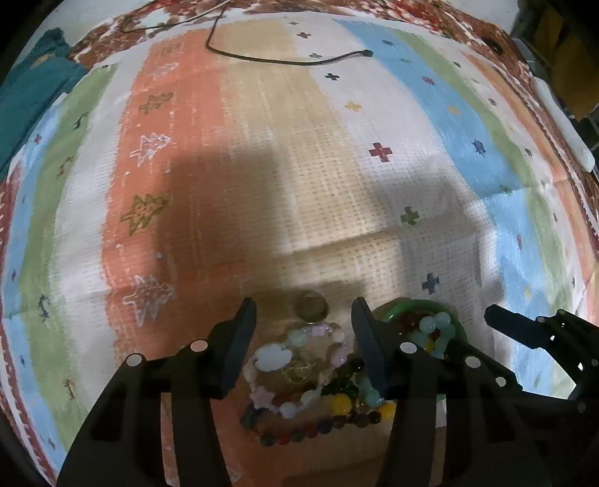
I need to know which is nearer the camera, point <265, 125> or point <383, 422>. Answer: Point <383, 422>
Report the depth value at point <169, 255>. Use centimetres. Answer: 13.2cm
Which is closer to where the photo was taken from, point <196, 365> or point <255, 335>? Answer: Point <196, 365>
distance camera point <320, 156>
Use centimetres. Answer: 16.3cm
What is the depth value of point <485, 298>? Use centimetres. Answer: 14.4cm
